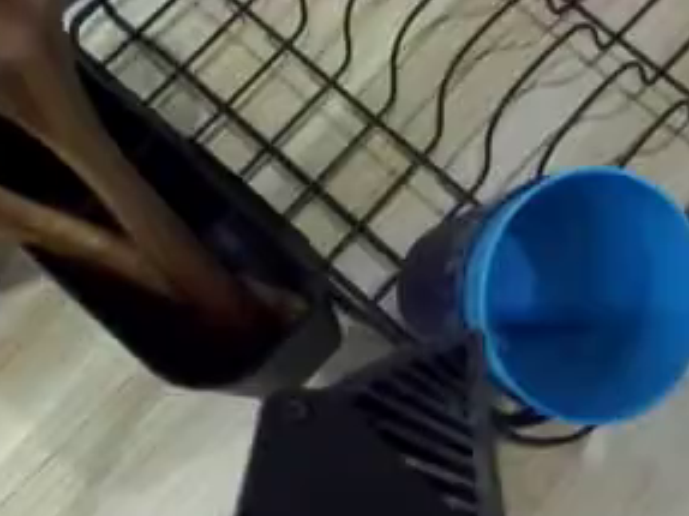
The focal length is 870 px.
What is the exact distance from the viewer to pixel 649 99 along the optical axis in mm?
414

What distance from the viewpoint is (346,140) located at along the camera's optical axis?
1.347 ft

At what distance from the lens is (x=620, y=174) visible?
0.893ft

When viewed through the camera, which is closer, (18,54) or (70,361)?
(18,54)

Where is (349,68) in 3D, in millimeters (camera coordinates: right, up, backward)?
(3, 90, -423)

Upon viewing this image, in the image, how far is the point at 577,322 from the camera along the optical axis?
0.327 metres

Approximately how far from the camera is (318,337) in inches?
11.44

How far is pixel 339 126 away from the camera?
0.413 meters

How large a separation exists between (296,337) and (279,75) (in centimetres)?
19.4

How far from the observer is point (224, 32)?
430mm

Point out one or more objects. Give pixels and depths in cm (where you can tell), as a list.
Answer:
- blue cup (584, 296): 32.5 cm
- black wire rack (394, 25)

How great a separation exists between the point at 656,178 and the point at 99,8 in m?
0.275

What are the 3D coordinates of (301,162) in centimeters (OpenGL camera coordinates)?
(-1.9, 4.4, -40.8)

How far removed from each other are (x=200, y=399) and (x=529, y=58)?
0.222m

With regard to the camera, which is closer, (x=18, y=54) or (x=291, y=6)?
(x=18, y=54)

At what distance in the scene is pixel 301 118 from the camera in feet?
1.359

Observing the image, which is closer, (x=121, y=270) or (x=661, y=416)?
(x=121, y=270)

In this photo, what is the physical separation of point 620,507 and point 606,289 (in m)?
0.106
